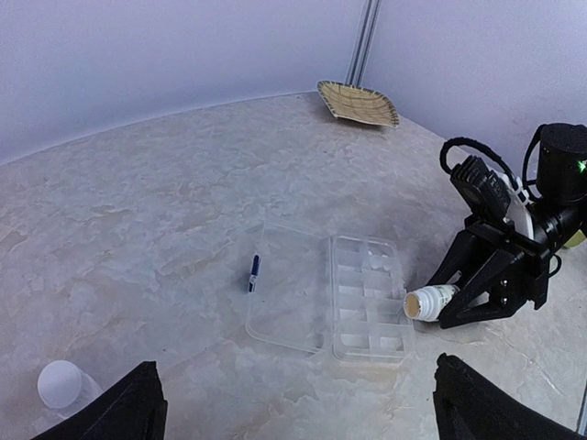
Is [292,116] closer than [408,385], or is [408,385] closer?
[408,385]

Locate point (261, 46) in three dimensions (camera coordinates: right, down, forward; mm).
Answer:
(-67, -358, 599)

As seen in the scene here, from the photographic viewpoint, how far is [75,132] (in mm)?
440

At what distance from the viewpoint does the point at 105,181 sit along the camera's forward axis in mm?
346

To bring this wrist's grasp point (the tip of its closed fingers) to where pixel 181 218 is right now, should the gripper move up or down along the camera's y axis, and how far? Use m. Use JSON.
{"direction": "up", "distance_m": 0.053}

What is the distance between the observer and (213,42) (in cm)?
52.2

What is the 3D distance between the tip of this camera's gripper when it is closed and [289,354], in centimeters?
14.3

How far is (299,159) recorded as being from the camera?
45.9cm

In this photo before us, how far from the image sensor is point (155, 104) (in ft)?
1.71

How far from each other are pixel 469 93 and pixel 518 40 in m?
0.18

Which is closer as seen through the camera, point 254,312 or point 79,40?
point 254,312

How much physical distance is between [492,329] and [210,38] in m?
0.61

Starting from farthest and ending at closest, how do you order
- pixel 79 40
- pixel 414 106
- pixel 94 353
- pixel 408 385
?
pixel 414 106
pixel 79 40
pixel 408 385
pixel 94 353

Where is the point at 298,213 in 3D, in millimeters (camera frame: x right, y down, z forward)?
(4, -8, 361)

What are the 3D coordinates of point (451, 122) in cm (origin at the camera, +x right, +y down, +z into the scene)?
(38.5, -24.1, 70.8)

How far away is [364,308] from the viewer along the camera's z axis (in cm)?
27.2

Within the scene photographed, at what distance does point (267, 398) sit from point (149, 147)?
36.9 centimetres

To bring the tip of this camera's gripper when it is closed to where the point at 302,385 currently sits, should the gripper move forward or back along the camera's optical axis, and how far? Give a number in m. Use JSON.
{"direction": "forward", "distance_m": 0.116}

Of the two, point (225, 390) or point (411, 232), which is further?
point (411, 232)

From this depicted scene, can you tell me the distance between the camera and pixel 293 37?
635mm

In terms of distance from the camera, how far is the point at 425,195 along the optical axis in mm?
444

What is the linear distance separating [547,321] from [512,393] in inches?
5.11

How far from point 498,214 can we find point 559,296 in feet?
0.79

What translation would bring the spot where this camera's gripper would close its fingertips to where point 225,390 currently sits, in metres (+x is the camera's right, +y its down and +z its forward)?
(-0.049, 0.065, 0.104)

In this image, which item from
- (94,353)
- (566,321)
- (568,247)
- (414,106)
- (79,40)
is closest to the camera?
(94,353)

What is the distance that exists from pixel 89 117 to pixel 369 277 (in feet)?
1.61

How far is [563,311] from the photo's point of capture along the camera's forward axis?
30.0 cm
